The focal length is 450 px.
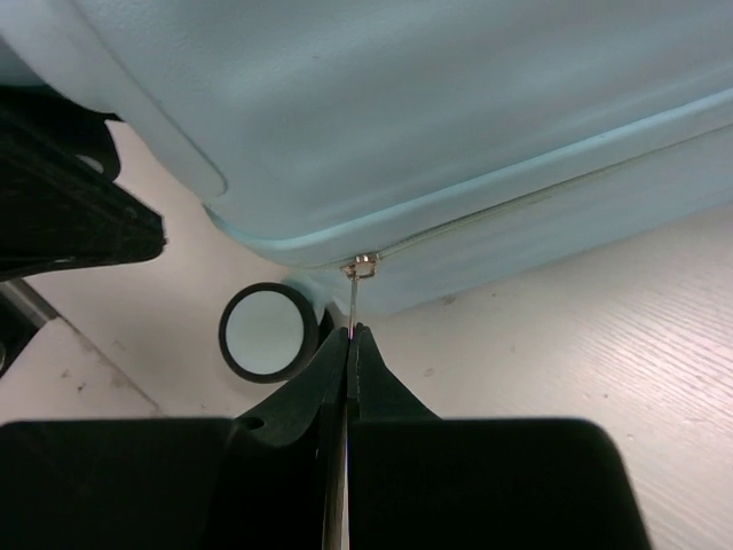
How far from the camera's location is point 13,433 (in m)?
0.033

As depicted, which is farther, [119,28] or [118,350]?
[118,350]

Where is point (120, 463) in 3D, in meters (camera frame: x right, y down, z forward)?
(-0.018, 0.013, 0.032)

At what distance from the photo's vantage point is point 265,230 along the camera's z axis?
0.416 ft

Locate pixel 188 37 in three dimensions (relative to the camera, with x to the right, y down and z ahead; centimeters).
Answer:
(-3.2, -4.3, 8.0)

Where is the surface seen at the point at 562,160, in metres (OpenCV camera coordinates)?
(0.055, -0.033, 0.128)

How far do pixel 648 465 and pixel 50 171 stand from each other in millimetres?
263

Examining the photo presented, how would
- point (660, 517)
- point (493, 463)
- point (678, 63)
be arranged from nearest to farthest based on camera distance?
point (493, 463) → point (678, 63) → point (660, 517)

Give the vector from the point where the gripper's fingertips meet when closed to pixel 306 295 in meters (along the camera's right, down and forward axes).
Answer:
(-0.033, -0.009, 0.127)

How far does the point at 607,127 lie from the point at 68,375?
36.3cm

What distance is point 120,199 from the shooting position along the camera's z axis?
4.32 inches

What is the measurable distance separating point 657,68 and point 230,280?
27.0 cm

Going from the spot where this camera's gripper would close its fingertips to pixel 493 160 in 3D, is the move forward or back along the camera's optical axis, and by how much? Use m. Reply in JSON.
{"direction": "back", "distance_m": 0.026}

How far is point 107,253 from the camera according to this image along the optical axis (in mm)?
116

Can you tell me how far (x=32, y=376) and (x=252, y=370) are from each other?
0.656ft

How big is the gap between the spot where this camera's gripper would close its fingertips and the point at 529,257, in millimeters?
111

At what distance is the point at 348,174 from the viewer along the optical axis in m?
0.114

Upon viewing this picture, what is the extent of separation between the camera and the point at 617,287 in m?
0.249

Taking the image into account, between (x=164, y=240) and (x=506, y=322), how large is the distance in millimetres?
194

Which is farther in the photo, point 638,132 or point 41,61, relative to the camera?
point 638,132

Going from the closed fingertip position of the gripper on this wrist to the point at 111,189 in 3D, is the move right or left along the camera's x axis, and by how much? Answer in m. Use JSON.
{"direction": "left", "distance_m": 0.057}

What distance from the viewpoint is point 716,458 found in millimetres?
212

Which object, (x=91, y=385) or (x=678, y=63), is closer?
(x=678, y=63)

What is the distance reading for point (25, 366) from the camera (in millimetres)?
335

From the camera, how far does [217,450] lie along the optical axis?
0.032 meters

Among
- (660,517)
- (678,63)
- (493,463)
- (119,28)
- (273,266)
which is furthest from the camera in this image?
(273,266)

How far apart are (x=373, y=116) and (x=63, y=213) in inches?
2.90
